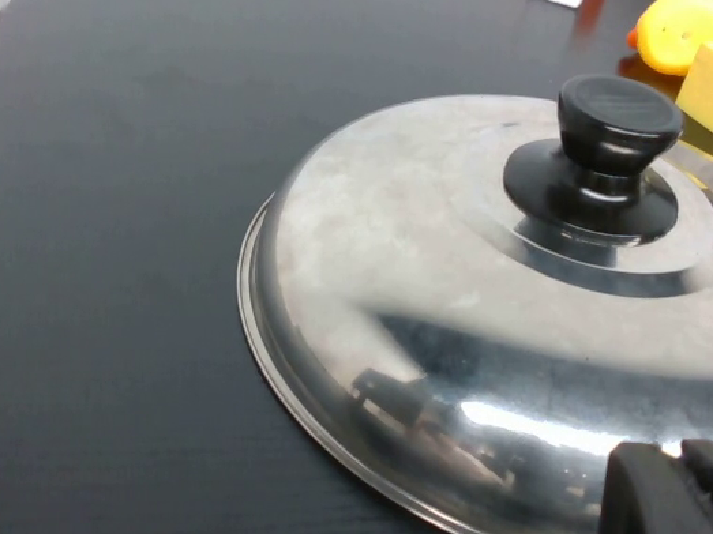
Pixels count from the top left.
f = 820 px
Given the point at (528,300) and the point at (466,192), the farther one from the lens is the point at (466,192).
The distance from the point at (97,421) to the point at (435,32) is 33 centimetres.
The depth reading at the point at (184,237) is 30 centimetres.
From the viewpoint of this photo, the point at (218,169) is 34 centimetres away.
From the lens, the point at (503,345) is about 22 centimetres away.
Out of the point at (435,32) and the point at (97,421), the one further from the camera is the point at (435,32).
